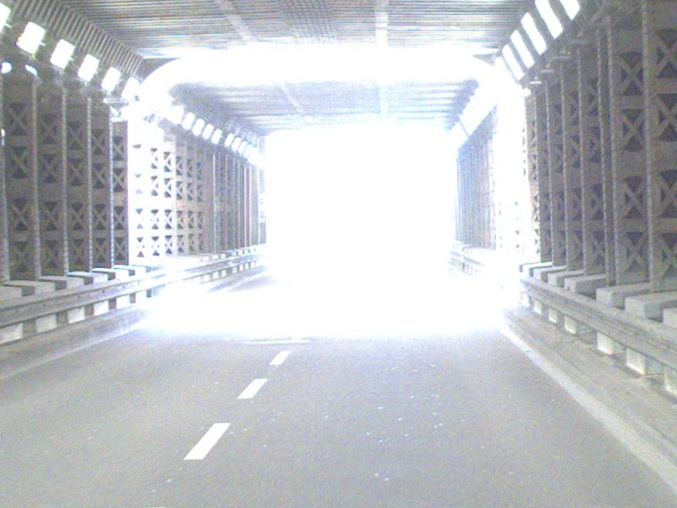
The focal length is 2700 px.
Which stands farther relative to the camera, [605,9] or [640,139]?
[605,9]

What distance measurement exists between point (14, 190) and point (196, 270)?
2219cm

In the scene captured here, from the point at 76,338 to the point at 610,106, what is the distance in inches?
288

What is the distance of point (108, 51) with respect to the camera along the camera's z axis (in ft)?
139

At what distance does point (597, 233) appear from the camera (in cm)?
3765

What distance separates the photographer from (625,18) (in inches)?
1268

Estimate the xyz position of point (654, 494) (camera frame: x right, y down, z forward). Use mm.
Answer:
(1764, 1338, 15051)

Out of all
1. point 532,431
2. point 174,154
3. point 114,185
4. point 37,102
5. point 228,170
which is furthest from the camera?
point 228,170

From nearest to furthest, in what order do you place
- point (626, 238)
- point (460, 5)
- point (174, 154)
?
point (626, 238)
point (460, 5)
point (174, 154)

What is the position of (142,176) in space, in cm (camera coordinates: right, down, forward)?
(-374, -147, 5170)

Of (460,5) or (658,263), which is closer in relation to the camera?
(658,263)

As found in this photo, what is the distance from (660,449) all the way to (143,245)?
34176mm

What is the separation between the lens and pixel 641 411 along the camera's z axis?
813 inches

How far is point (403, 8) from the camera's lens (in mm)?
41383

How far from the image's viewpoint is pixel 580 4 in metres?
35.3

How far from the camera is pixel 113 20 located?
41751 mm

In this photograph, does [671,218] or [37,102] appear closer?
[671,218]

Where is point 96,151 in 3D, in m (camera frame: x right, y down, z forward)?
(-4.00, -1.68, 44.77)

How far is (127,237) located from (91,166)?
380 cm

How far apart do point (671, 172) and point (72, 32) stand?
598 inches

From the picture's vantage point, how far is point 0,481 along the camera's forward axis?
1619 cm

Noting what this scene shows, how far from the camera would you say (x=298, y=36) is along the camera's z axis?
47357 millimetres

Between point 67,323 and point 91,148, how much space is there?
19.5ft
